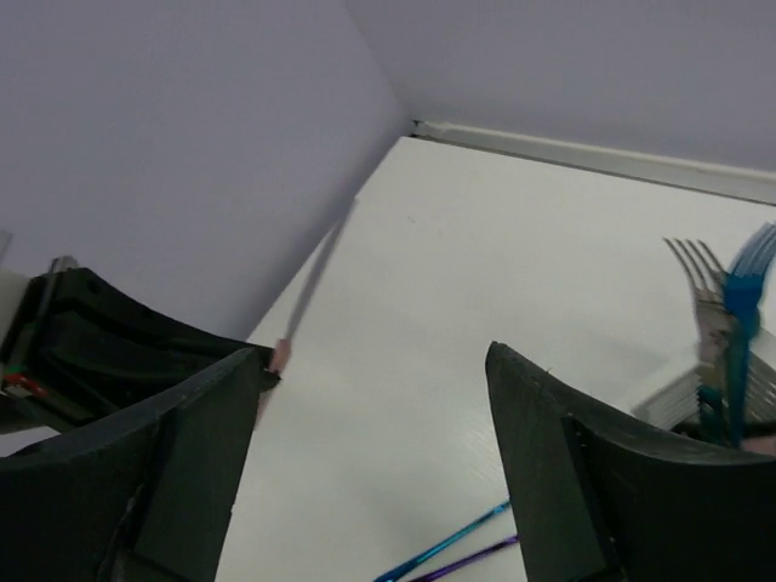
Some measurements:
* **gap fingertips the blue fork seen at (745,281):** 215 millimetres
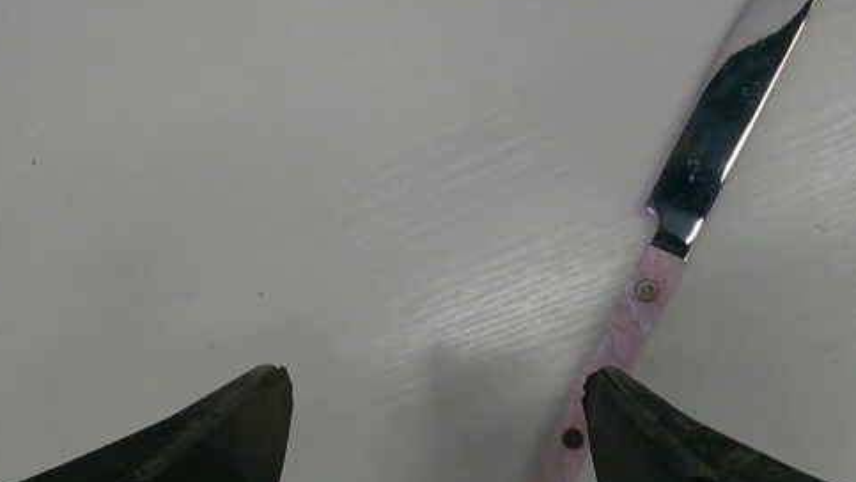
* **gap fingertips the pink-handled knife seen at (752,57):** 127 millimetres
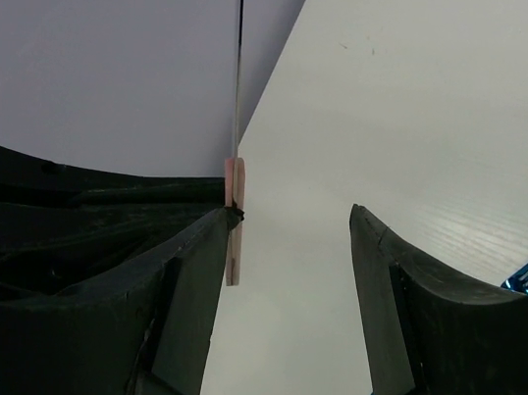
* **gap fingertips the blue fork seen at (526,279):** 262 millimetres
